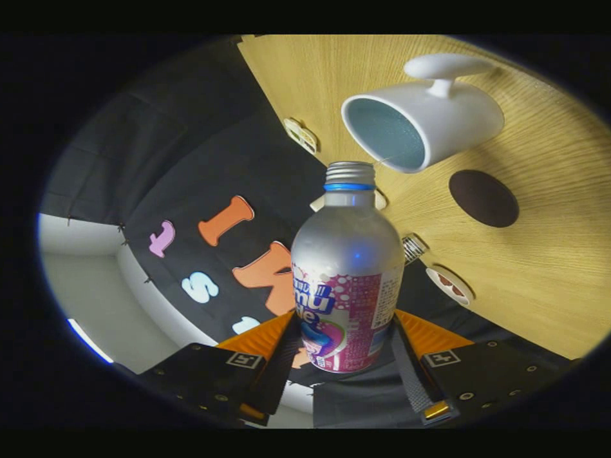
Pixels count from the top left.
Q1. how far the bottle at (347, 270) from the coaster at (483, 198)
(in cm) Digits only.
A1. 17.6

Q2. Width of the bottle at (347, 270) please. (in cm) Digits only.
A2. 5.7

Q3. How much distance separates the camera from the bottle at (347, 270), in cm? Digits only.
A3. 9.3

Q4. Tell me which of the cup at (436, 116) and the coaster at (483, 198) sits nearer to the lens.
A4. cup

